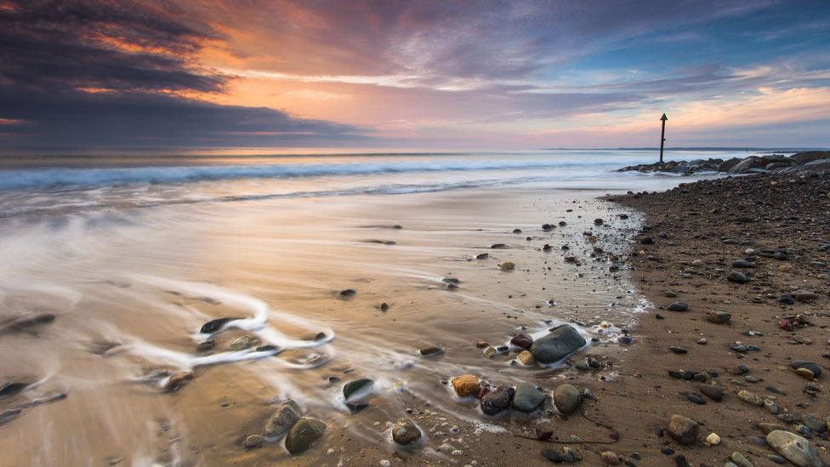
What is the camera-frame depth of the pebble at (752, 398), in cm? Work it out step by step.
Opposite edges: (737, 392), (763, 404)
Actual size across the view: about 14.8 cm
Size in the image = sqrt((763 - 737)^2 + (404 - 392)^2) = 29 px
Focal length: about 390 px
Distance from the camera = focal length * actual size / size in the image = 390 * 14.8 / 29 = 199.0 cm
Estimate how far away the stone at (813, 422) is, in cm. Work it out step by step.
Opposite edges: (801, 421), (829, 423)
Actual size across the view: about 13.1 cm
Size in the image = sqrt((829 - 801)^2 + (423 - 421)^2) = 28 px
Distance from the camera = focal length * actual size / size in the image = 390 * 13.1 / 28 = 182.5 cm
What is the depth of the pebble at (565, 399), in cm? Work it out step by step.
Opposite edges: (567, 383), (567, 415)
Actual size across the view: about 16.6 cm
Size in the image = 415 - 383 = 32 px
Distance from the camera = focal length * actual size / size in the image = 390 * 16.6 / 32 = 202.3 cm
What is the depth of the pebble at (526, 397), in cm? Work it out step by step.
Opposite edges: (512, 397), (545, 397)
Actual size across the view: about 17.4 cm
Size in the image = 545 - 512 = 33 px
Distance from the camera = focal length * actual size / size in the image = 390 * 17.4 / 33 = 205.6 cm
